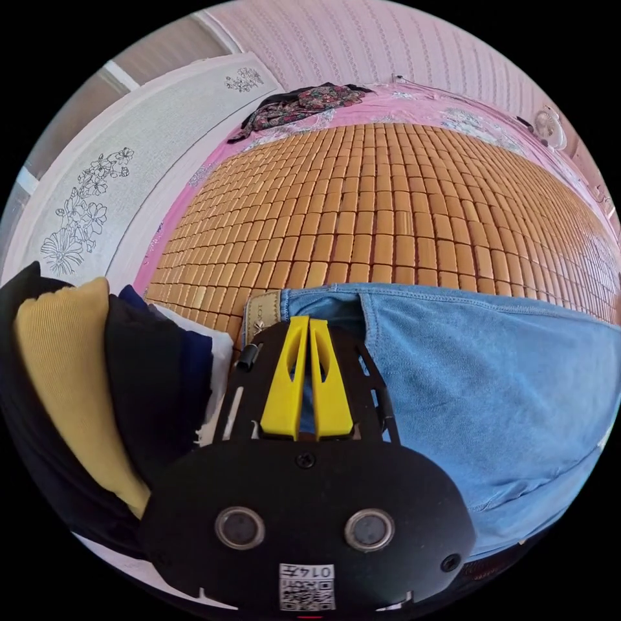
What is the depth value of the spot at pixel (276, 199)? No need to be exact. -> I'd say 29 cm.
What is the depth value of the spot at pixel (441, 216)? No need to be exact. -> I'd say 18 cm.
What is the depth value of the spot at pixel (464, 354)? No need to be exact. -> I'd say 14 cm.
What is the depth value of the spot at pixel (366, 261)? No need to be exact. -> I'd say 20 cm.
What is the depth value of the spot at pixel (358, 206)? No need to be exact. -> I'd say 23 cm.
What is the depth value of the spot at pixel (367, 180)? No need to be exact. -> I'd say 24 cm.
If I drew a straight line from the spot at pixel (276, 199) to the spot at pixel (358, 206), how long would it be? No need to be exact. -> Close to 15 cm.
